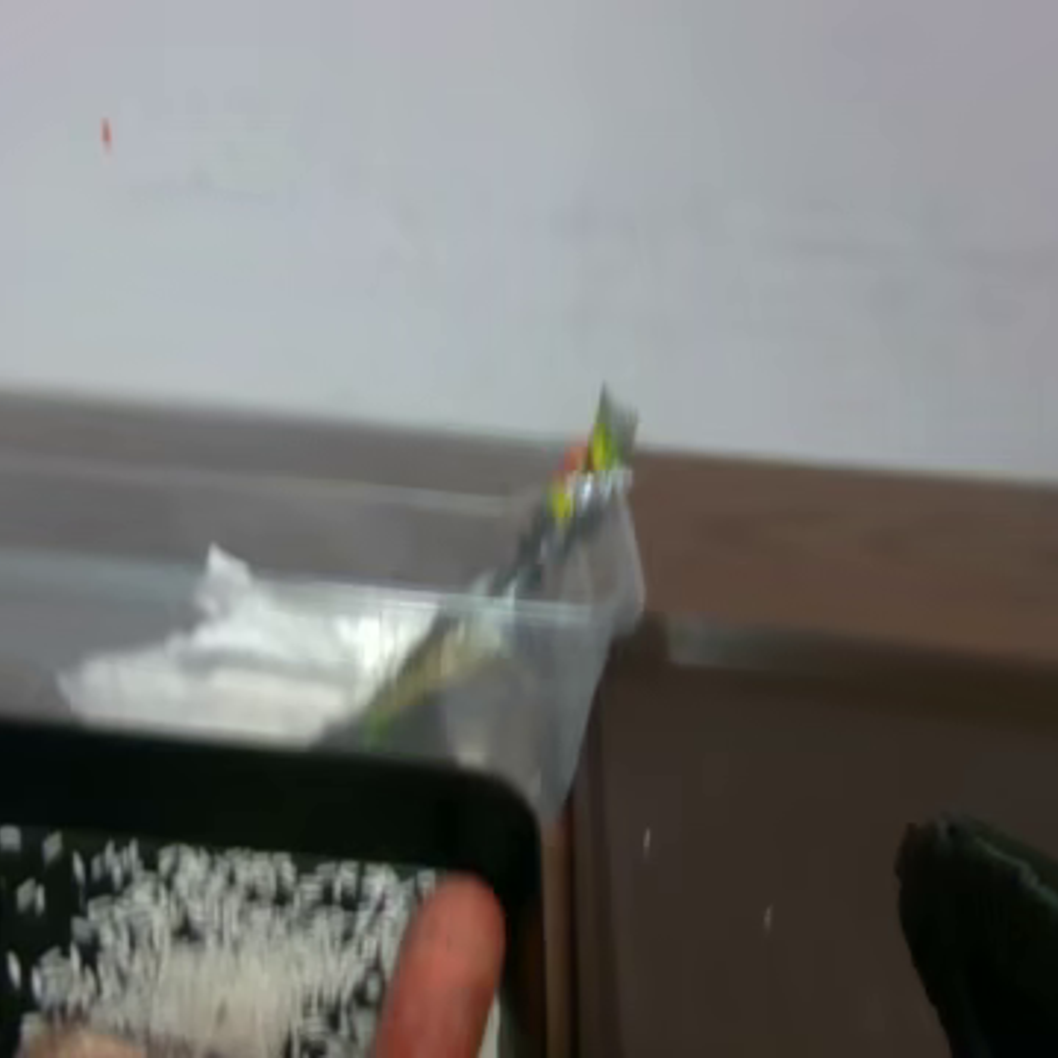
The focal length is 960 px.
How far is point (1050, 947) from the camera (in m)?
0.074
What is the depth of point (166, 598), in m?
0.273
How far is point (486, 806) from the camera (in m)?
0.293
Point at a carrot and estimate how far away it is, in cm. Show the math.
Location: (451, 965)
Edges: (397, 959), (495, 989)
Size in pixels = √((495 − 397)² + (989 − 959)²) = 102 px
Actual size ≈ 2.7 cm
Depth = focal length × actual size / size in pixels = 960 × 2.7 / 102 = 25.4 cm
